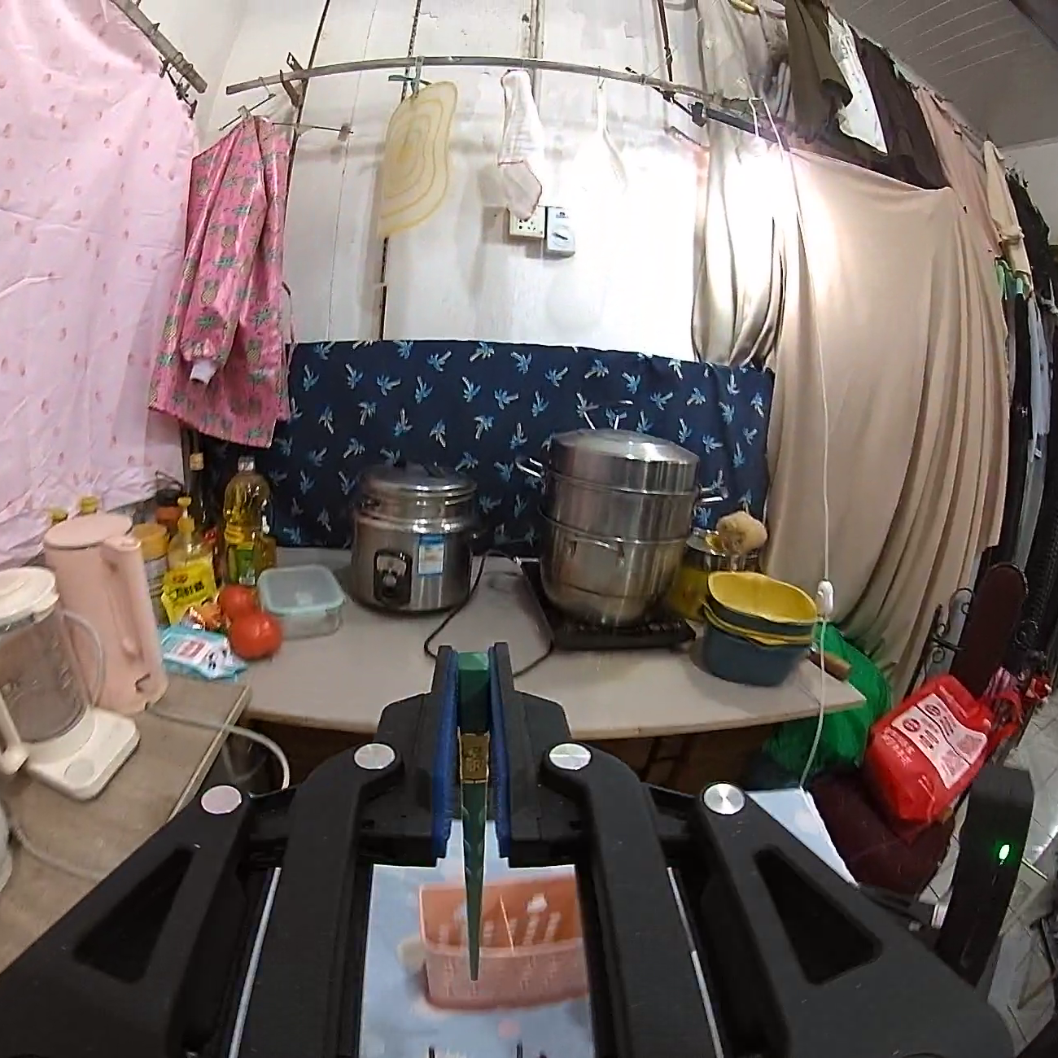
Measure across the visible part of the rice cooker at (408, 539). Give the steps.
True size ≈ 22.6 cm
Edges: (352, 536), (471, 543)
Size in pixels = √((471 - 352)² + (543 - 536)²) = 119 px
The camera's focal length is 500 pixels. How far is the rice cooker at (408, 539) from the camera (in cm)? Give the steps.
Distance from the camera = focal length · true size / size in pixels = 500 · 22.6 / 119 = 95.0 cm
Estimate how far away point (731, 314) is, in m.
1.062
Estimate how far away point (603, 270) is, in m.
1.127
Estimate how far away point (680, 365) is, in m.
1.081
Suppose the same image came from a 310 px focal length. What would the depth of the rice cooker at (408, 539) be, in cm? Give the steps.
Distance from the camera = focal length · true size / size in pixels = 310 · 22.6 / 119 = 58.9 cm
